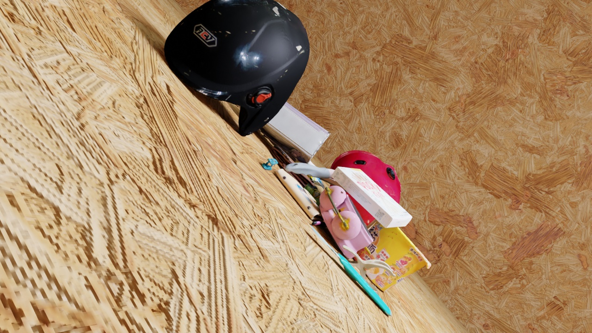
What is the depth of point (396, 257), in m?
0.809
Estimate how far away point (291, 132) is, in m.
1.006
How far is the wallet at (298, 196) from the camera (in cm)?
81.8
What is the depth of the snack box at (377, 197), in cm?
83.0
